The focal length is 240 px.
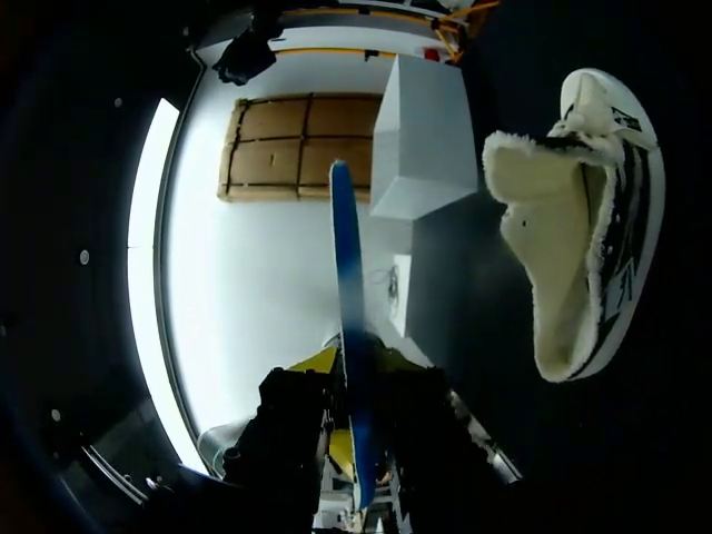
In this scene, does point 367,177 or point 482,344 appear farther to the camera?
point 367,177

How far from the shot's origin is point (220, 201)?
1.457 metres

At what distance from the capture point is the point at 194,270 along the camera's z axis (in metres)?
1.477

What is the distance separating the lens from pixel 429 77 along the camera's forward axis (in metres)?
0.328

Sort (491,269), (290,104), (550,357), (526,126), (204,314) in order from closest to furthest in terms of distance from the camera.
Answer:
1. (550,357)
2. (526,126)
3. (491,269)
4. (290,104)
5. (204,314)

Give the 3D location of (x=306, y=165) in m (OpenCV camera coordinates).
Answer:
(-0.324, -0.631, 1.387)

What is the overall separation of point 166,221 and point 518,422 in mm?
2215

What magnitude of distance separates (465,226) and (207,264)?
5.562 feet

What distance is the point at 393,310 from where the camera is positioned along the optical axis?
58.53 inches

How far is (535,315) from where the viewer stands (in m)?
0.150

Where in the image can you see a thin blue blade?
(347, 310)

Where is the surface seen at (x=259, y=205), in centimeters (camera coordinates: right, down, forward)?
(-66.6, -40.3, 147.9)

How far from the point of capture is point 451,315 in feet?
1.410

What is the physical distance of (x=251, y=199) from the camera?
1.437 m

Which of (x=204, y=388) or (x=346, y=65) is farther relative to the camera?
(x=204, y=388)

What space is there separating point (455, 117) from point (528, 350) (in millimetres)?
386

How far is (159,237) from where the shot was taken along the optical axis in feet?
4.636

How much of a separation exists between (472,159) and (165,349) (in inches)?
92.83
